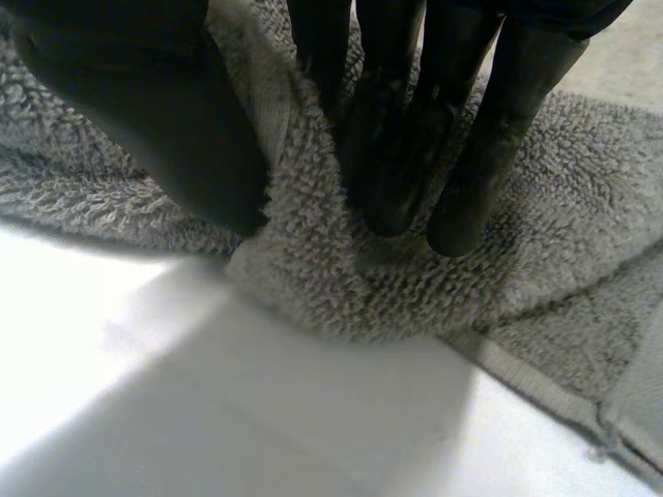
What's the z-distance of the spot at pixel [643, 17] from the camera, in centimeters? 43.9 centimeters.
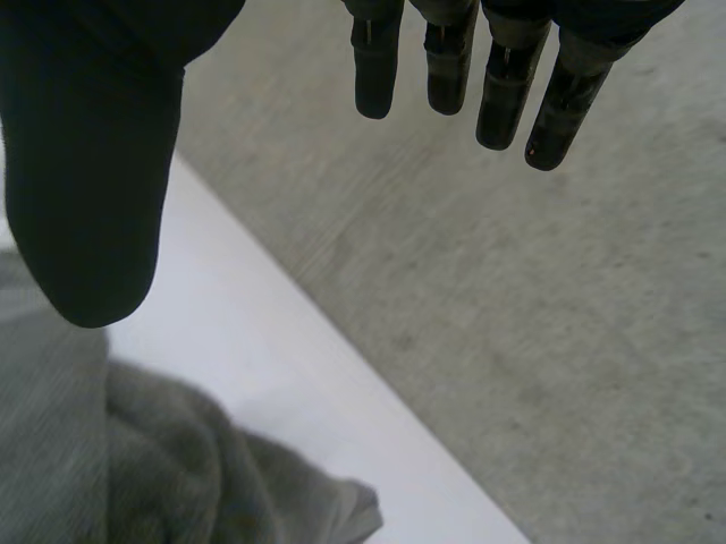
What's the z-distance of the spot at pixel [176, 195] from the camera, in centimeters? 72.1 centimeters.
